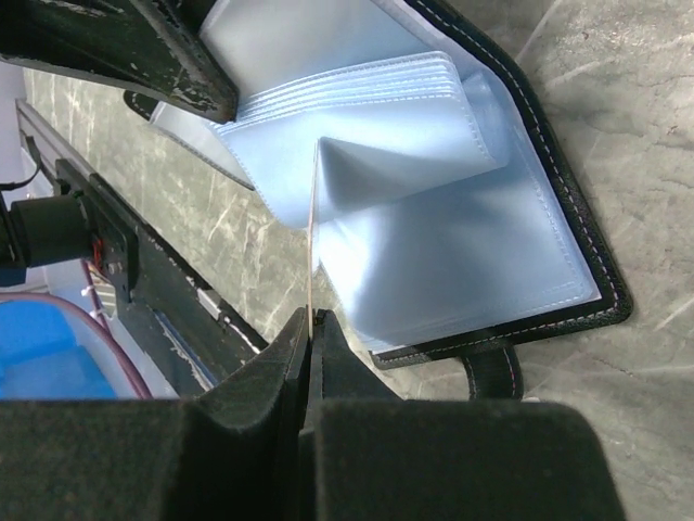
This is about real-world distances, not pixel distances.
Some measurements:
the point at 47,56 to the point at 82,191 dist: 34.7cm
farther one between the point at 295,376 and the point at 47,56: the point at 47,56
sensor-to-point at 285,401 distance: 7.8cm
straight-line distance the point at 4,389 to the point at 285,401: 60.3cm
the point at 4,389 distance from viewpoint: 52.5cm
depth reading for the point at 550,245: 13.4cm
